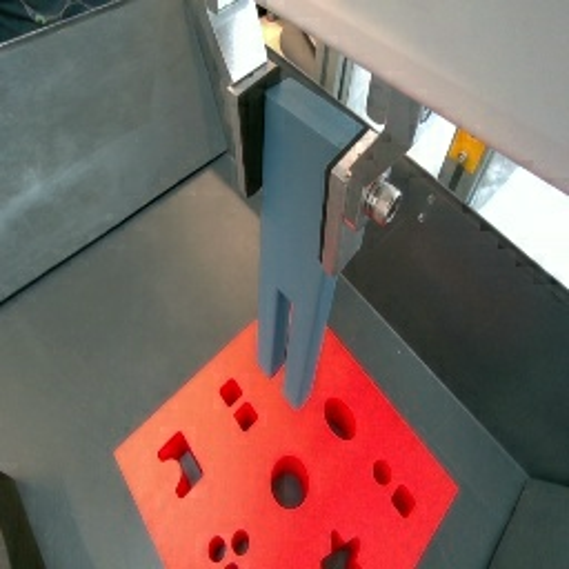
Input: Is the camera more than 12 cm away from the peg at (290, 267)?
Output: Yes
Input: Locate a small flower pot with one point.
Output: I can't answer that: there isn't a small flower pot in the photo.
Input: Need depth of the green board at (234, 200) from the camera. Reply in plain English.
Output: I can't tell, because I don't see any green board.
